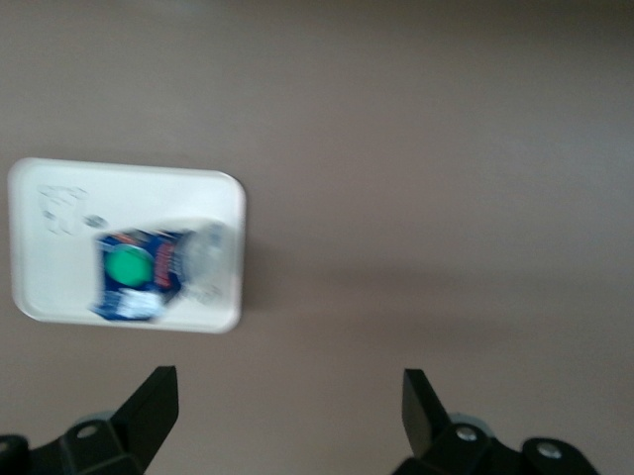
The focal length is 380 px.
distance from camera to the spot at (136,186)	20.2 inches.
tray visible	Yes.
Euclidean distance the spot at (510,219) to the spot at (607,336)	8.8 inches.
